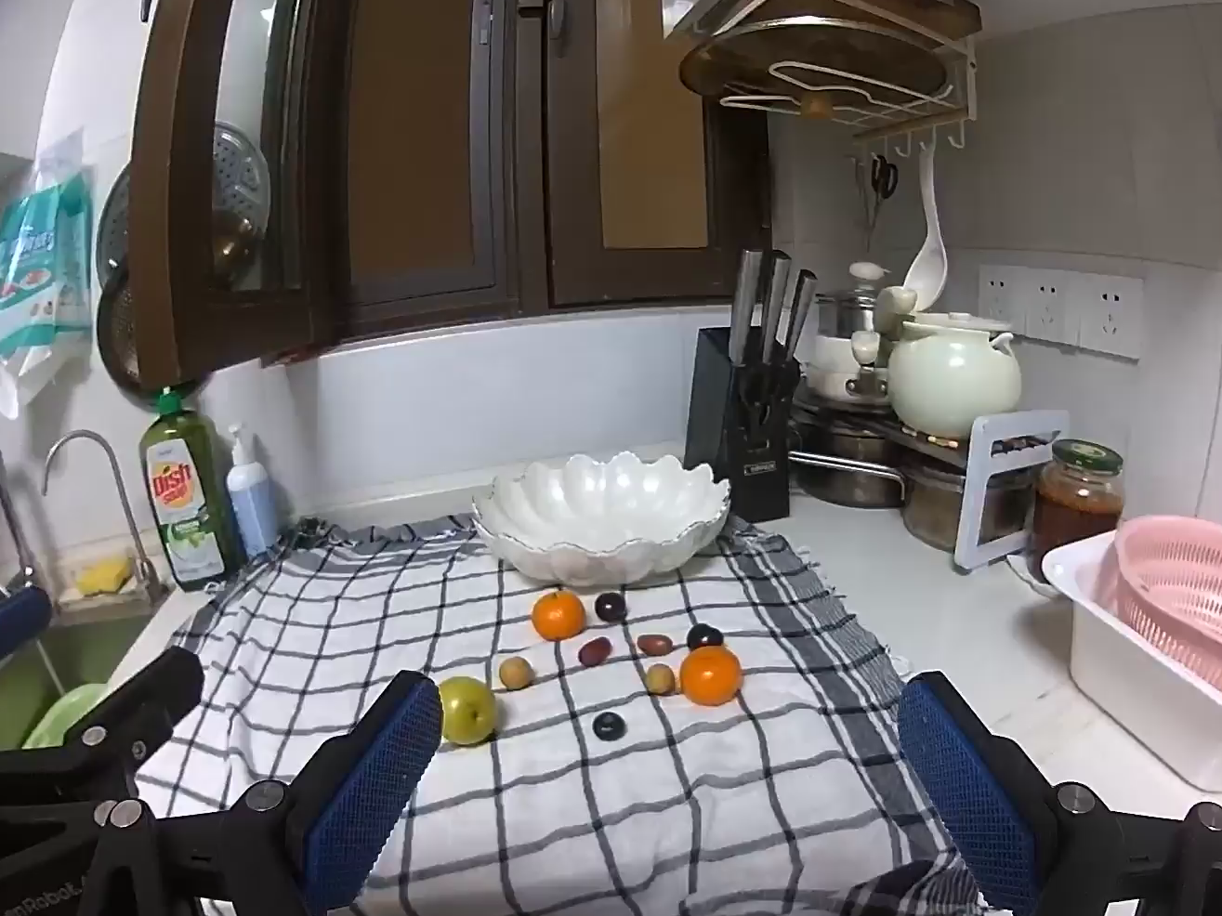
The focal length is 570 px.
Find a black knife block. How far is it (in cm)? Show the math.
Pixel: (742, 409)
Endpoints: (734, 513), (747, 343)
Size in pixels = sqrt((747 - 734)^2 + (513 - 343)^2) = 170 px
Physical size: about 20.5 cm
Depth = focal length * physical size / size in pixels = 570 * 20.5 / 170 = 68.7 cm
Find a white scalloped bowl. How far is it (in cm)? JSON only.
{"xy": [586, 522], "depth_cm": 70.0}
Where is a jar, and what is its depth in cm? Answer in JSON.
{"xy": [1077, 497], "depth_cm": 46.5}
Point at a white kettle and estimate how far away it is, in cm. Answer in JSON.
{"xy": [952, 367], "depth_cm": 52.2}
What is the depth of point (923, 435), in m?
0.585
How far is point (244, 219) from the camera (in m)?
0.496
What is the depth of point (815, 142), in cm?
72.7
